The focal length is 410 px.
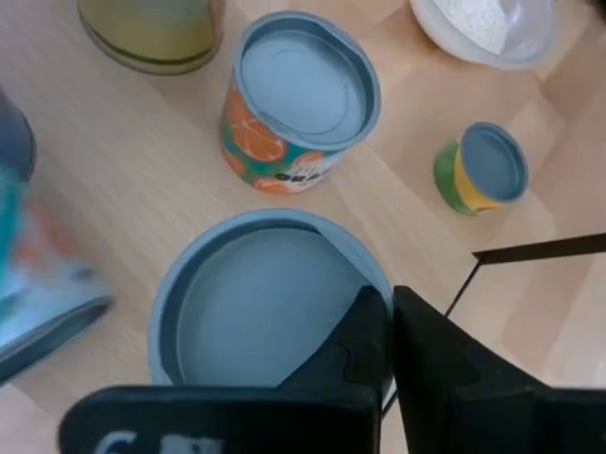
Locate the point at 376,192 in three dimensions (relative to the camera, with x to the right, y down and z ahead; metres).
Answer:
(0.044, -0.021, 0.240)

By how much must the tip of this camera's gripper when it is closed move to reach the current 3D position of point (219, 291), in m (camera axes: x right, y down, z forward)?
(-0.045, -0.002, 0.012)

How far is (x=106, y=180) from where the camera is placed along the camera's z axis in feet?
0.65

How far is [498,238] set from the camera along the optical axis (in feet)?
1.04

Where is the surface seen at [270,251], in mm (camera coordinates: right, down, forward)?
(-9, 7, 120)

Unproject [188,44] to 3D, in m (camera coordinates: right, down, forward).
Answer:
(-0.052, -0.084, 0.195)

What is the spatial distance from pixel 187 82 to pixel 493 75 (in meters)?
0.29

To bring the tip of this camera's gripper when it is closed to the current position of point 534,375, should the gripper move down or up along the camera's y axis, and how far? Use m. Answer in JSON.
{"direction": "down", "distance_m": 0.096}

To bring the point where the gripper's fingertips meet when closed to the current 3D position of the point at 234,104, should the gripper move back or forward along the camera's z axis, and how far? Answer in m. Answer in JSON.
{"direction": "forward", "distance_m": 0.065}

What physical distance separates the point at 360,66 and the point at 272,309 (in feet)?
0.41

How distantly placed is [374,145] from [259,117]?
0.16 metres

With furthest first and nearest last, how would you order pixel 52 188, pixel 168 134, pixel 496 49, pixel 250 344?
pixel 496 49
pixel 168 134
pixel 52 188
pixel 250 344

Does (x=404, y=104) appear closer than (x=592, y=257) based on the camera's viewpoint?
Yes

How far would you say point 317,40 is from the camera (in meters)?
0.18

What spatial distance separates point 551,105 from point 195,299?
405 millimetres

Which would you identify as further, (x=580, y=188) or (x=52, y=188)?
(x=580, y=188)

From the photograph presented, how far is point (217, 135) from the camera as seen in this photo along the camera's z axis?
0.22 meters

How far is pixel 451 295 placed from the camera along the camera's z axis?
238 millimetres

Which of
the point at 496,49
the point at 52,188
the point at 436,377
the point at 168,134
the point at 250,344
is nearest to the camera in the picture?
the point at 436,377

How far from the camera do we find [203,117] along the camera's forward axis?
0.22 meters

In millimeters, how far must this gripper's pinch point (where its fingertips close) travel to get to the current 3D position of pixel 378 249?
125

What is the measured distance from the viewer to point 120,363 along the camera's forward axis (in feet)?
0.60

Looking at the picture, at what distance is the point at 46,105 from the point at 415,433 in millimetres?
206

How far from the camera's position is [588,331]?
0.33 m

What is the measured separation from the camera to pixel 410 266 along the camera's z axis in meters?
0.23

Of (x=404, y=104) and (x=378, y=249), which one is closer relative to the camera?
(x=378, y=249)

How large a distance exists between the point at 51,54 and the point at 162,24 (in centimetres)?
6.2
